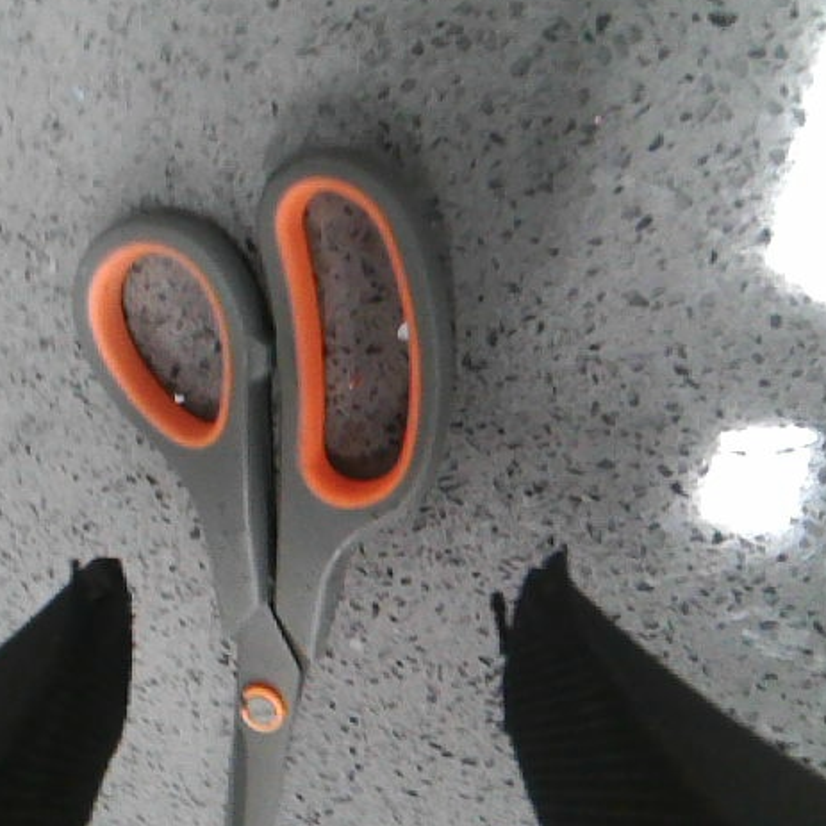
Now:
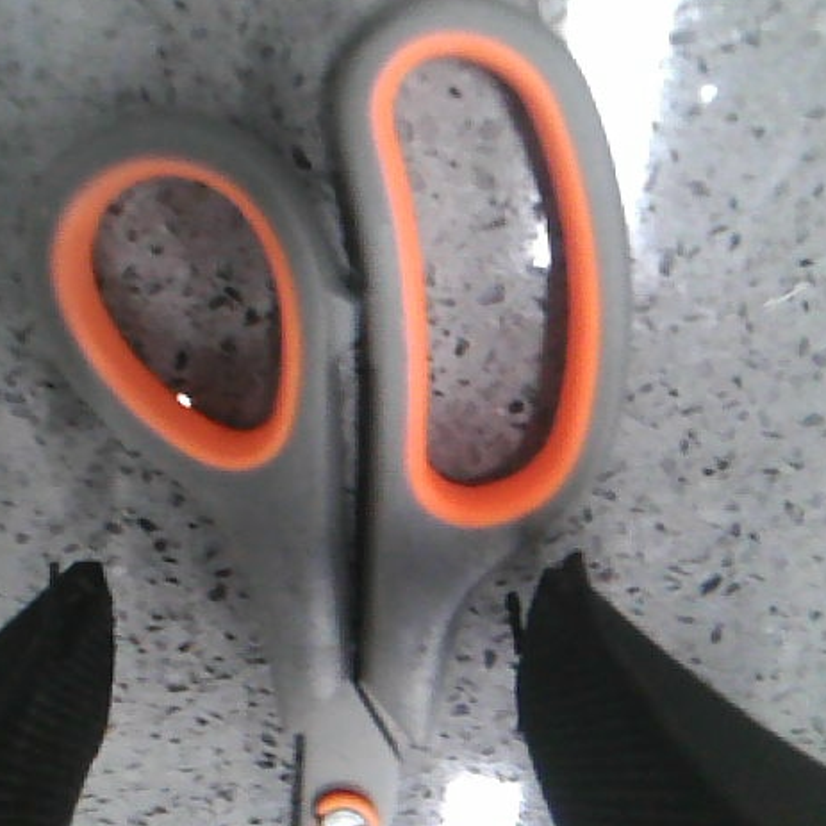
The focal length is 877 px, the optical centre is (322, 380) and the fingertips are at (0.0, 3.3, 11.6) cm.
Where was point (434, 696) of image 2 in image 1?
[323, 626]
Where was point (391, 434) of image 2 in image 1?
[289, 438]
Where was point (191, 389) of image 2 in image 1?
[181, 391]
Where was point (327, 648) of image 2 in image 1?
[251, 580]
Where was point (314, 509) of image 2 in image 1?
[240, 482]
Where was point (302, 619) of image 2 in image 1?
[236, 557]
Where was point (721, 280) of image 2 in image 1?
[532, 354]
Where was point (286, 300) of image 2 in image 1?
[224, 341]
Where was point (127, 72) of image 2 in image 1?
[147, 184]
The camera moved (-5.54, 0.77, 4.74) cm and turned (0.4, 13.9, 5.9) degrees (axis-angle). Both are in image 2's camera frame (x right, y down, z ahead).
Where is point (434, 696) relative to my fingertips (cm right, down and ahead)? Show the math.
Match in image 1: (323, 626)
Lens distortion: small
Corrected for the turn = (323, 626) rotated by (-0.4, -13.9, -5.9) degrees = (133, 649)
Shift in x = 133 - 434 = -301 px
Pixels from centre = 133 - 322 = -189 px
Depth = (focal length * move right - pixels from centre * move ahead) / shift = (877 * (-5.54) - (-189) * 4.74) / (-301) = (-4858.58 - (-895.86)) / (-301) = -3962.72 / (-301) = 13.2 cm
Right of the camera = (x - centre x) * depth / focal length = (434 - 322) * 13.2 / 877 = 1.7 cm
Down from the camera = (y - centre y) * depth / focal length = (696 - 380) * 13.2 / 877 = 4.8 cm
Offset = (right, down, depth) - fingertips = (1.7, 4.8, 13.2) - (0.0, 3.3, 11.6) = (1.7, 1.5, 1.6) cm
Would closing now pinch that exact spot? no
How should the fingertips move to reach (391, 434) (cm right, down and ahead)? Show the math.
Match in image 1: (289, 438)
Lens distortion: small
Corrected for the turn = (289, 438) rotated by (-0.4, -13.9, -5.9) degrees = (77, 461)
Shift in x = 77 - 391 = -314 px
Pixels from centre = 77 - 322 = -245 px
Depth = (focal length * move right - pixels from centre * move ahead) / shift = (877 * (-5.54) - (-245) * 4.74) / (-314) = (-4858.58 - (-1161.3)) / (-314) = -3697.28 / (-314) = 11.8 cm
Right of the camera = (x - centre x) * depth / focal length = (391 - 322) * 11.8 / 877 = 0.9 cm
Down from the camera = (y - centre y) * depth / focal length = (434 - 380) * 11.8 / 877 = 0.7 cm
Offset = (right, down, depth) - fingertips = (0.9, 0.7, 11.8) - (0.0, 3.3, 11.6) = (0.9, -2.6, 0.2) cm
Would closing now pinch that exact spot? no
